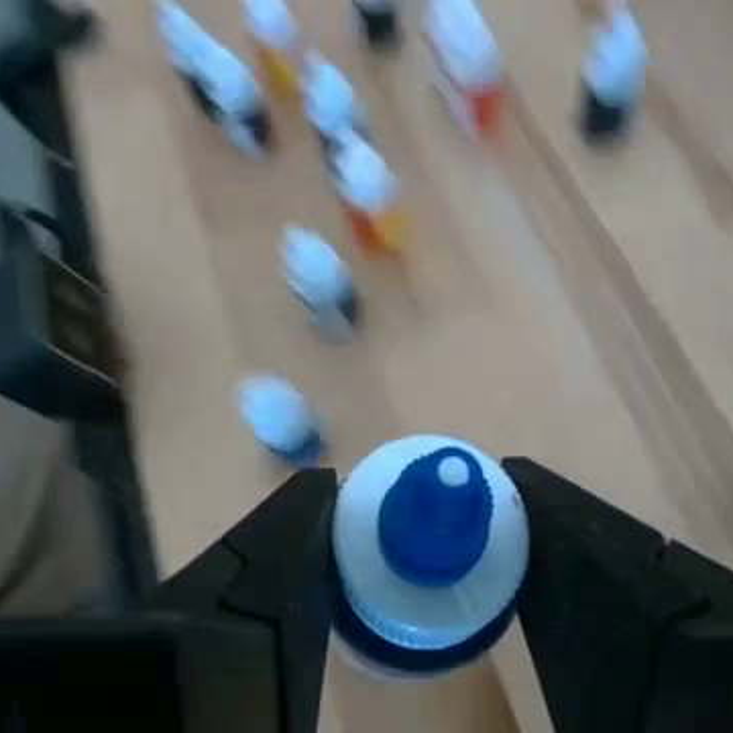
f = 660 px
In the real world, how wide is the blue-capped bottle at <430, 526>?
=> 26 mm.
I'd like the distance from the camera to the blue-capped bottle at <430, 526>.
=> 79 mm.
